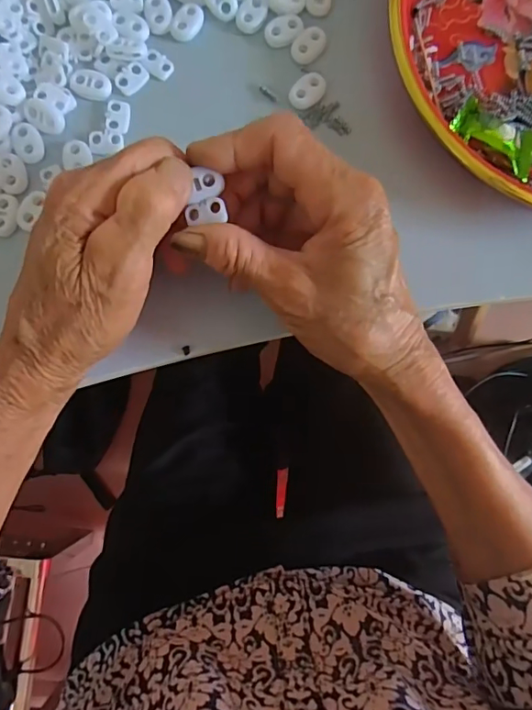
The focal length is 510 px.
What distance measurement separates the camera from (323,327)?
0.217 metres

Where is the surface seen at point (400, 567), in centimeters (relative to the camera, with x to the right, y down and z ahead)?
(10.4, 16.4, 39.7)

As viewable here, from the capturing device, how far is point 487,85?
0.282 metres

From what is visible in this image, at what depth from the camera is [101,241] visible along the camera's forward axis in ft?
0.653

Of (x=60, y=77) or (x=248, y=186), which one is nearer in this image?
(x=248, y=186)

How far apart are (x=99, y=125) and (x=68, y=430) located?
2.236 feet

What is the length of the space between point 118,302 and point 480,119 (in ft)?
0.673

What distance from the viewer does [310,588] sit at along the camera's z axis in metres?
0.346

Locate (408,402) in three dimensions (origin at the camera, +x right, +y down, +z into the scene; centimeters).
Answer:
(6.4, 2.1, 22.9)

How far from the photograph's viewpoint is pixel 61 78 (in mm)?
279

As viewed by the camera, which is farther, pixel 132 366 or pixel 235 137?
pixel 132 366

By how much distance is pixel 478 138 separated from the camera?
0.265m

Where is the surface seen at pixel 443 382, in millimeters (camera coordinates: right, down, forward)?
(79, 12, 229)

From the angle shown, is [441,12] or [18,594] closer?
[441,12]

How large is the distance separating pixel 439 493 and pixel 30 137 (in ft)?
0.927

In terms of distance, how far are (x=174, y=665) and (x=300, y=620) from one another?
86mm

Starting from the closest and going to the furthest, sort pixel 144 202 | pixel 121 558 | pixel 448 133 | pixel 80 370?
1. pixel 144 202
2. pixel 80 370
3. pixel 448 133
4. pixel 121 558

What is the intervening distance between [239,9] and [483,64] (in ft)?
0.453

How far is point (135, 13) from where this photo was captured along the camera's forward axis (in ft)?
0.931

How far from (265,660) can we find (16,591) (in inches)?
21.90

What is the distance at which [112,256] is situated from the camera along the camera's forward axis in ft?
0.649

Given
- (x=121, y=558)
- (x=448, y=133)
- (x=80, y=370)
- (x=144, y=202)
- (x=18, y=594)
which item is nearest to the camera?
(x=144, y=202)

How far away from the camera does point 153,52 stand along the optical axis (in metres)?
0.285
